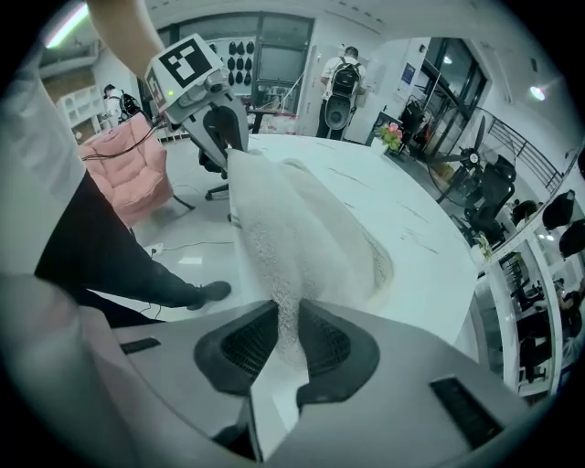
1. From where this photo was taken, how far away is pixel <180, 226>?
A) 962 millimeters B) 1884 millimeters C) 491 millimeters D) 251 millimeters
A
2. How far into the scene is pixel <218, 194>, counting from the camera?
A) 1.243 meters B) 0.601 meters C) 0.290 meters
A
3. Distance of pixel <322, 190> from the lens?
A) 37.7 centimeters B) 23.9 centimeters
B
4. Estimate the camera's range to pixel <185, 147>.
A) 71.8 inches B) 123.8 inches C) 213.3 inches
A
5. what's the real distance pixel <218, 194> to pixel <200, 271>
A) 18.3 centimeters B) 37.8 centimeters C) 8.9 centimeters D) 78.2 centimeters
D
